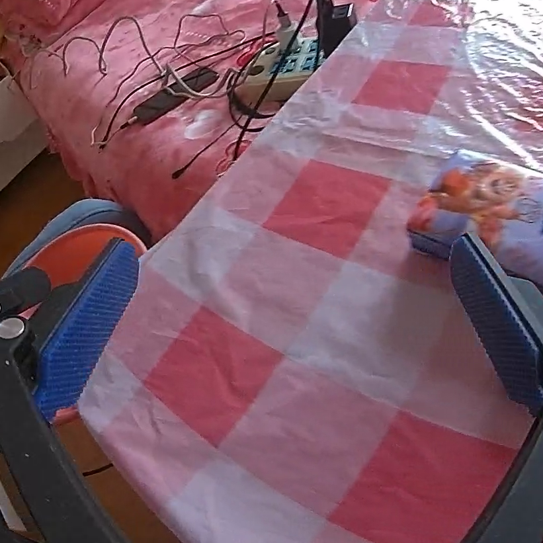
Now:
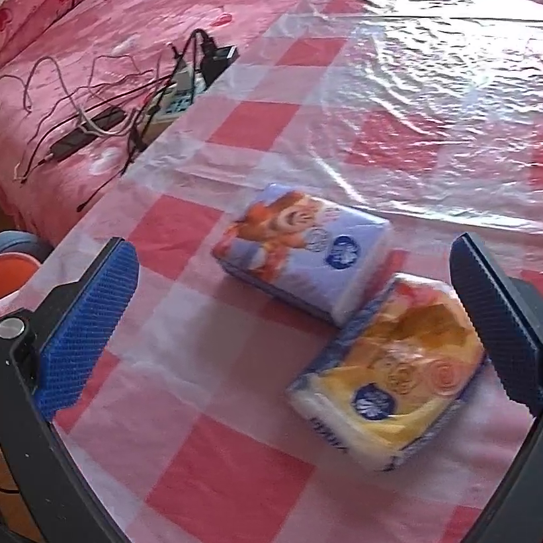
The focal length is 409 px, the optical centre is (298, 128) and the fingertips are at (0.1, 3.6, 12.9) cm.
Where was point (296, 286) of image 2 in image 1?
[515, 261]
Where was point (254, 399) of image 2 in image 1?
[459, 388]
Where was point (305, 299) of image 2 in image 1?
[526, 274]
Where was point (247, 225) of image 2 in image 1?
[445, 195]
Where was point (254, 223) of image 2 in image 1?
[454, 192]
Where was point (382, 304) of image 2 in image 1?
out of view
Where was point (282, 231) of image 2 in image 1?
[489, 201]
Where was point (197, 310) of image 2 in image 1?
[380, 292]
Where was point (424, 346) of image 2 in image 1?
out of view
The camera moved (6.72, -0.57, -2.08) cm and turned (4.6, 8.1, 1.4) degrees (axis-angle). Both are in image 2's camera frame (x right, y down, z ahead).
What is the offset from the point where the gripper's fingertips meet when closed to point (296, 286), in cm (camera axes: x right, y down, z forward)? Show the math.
Same point in image 1: (515, 261)
Lens distortion: too large to triangulate
Depth by eye ≈ 16.5 cm
Right of the camera ≈ -0.1 cm
Down from the camera ≈ 6.7 cm
Offset = (right, down, depth) - fingertips = (-0.1, 6.7, 16.5) - (0.1, 3.6, 12.9) = (-0.2, 3.1, 3.6) cm
Would the fingertips close on that exact spot? no
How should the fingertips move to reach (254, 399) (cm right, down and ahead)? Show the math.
Same point in image 1: (459, 388)
Lens distortion: too large to triangulate
Depth by eye ≈ 14.8 cm
Right of the camera ≈ -1.9 cm
Down from the camera ≈ 11.7 cm
Offset = (right, down, depth) - fingertips = (-1.9, 11.7, 14.8) - (0.1, 3.6, 12.9) = (-2.0, 8.1, 1.9) cm
Would the fingertips close on that exact spot? no
